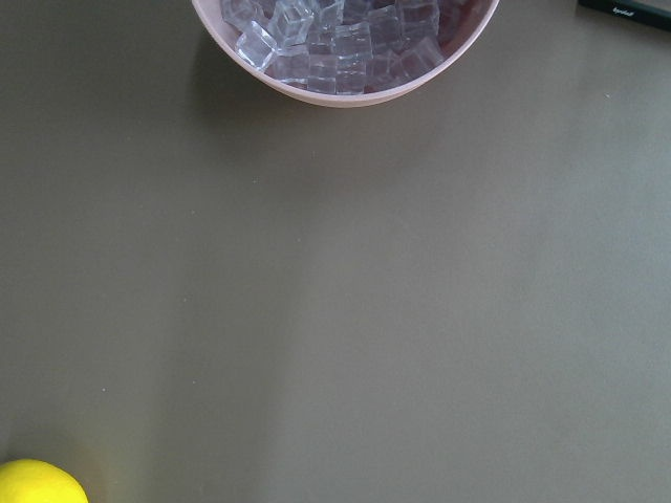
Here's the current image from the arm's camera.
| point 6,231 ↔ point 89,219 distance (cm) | 6.8 |
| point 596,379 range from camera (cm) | 38.0 |
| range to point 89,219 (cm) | 38.8 |
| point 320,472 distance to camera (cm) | 38.1 |
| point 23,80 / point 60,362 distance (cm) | 22.9 |
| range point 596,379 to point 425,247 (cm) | 16.9 |
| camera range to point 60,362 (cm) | 38.6 |
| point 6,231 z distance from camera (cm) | 38.8 |
